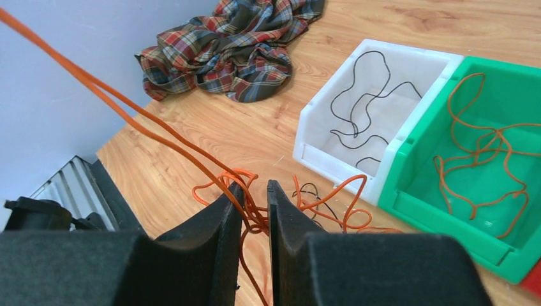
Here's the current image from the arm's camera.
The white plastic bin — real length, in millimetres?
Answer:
185 mm or so.
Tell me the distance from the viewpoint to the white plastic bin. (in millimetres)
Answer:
Estimated at 319 mm.
